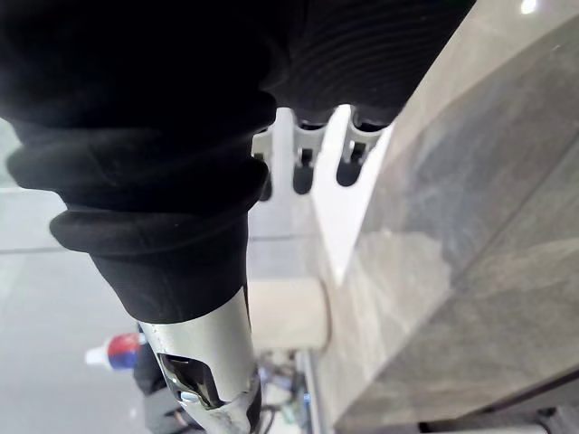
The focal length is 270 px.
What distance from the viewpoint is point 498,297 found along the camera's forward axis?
5.24 inches

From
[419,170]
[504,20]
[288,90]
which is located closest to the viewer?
[288,90]

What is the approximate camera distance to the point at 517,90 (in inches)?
3.86

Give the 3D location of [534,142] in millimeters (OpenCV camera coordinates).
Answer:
(87, -30, 93)

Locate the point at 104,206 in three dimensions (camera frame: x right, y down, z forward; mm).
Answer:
(-33, -4, 52)

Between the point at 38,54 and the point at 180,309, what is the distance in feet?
0.176

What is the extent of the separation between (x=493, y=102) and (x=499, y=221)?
0.048m

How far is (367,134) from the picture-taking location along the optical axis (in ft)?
0.362

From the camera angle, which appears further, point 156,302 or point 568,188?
point 568,188

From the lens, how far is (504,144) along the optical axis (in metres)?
0.104

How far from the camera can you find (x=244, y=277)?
0.077 meters

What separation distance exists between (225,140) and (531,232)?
4.67 inches

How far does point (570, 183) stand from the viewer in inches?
3.42

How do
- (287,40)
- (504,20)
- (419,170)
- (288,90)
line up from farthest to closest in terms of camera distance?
1. (419,170)
2. (504,20)
3. (288,90)
4. (287,40)

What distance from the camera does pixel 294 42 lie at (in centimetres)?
5.6

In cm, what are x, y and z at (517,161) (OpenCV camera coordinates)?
(8.6, -2.4, 9.9)

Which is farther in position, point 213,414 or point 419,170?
point 419,170

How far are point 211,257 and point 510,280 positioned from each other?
13.6cm

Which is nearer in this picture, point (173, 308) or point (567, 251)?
point (173, 308)

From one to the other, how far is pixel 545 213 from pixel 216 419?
0.134 metres

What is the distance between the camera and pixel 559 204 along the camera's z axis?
93mm

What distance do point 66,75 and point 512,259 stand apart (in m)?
0.151

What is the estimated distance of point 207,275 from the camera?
64mm
